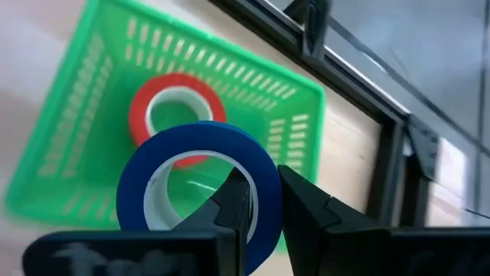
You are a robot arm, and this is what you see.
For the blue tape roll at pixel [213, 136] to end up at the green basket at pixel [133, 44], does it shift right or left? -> left
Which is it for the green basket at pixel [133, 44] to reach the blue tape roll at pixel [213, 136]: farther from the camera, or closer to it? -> closer
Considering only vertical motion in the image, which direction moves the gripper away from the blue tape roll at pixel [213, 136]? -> down
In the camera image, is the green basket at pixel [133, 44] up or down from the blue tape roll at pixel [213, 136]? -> up
